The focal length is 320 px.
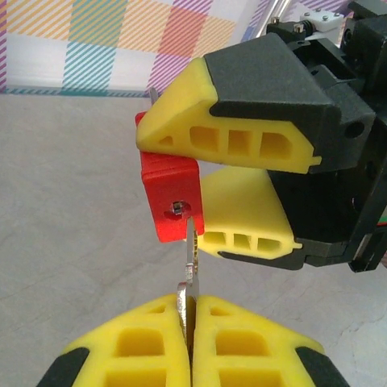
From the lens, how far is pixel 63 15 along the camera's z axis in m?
0.469

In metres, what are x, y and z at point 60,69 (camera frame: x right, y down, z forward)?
(-0.222, -0.208, 0.523)

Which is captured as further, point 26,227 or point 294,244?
point 26,227

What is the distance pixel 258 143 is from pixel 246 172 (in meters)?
0.056

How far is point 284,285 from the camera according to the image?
42.4 centimetres

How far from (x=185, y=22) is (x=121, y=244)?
1.495ft

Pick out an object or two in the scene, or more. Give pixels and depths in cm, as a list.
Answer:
- keyhole (178, 210): 12.5 cm
- small metal key (191, 265): 9.3 cm

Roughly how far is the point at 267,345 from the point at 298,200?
8.8cm

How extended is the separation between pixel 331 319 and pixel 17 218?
0.403m

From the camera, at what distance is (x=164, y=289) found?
0.347 meters

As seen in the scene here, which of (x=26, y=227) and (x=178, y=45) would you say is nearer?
(x=26, y=227)

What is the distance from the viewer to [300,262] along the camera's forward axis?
14.2cm

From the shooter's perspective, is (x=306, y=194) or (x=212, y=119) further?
(x=306, y=194)

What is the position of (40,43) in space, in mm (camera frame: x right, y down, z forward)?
(-234, -229, 478)

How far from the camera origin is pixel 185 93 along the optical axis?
0.347 feet

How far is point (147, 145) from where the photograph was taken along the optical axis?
11.4 centimetres

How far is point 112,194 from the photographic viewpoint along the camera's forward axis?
415mm

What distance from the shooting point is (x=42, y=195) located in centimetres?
37.0
